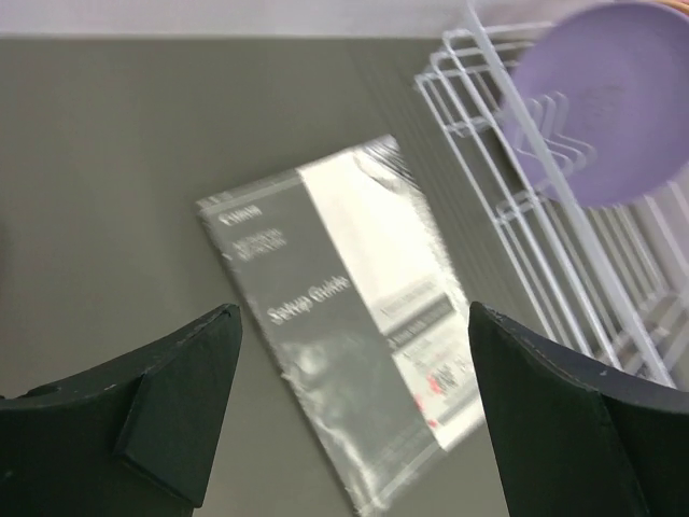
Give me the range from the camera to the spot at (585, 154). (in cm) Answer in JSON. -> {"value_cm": 45.5}
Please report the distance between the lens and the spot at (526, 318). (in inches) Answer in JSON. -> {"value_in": 17.5}
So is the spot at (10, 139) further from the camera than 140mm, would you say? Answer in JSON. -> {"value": true}
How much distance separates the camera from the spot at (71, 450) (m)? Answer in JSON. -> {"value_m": 0.062}
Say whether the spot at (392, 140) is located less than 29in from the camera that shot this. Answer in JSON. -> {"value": true}
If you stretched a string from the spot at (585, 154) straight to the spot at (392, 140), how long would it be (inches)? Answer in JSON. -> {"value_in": 9.3}
